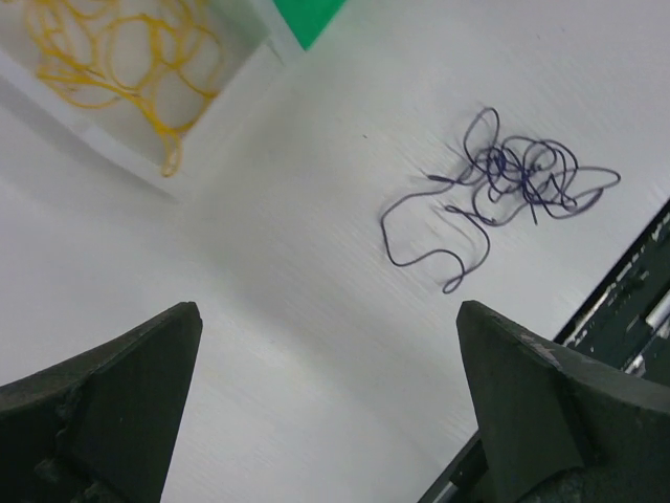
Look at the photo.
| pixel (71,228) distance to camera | 30 cm |
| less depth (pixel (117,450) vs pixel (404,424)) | Pixel (117,450) |
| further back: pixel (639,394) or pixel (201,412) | Pixel (201,412) |
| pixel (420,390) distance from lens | 36 cm |
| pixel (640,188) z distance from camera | 36 cm |
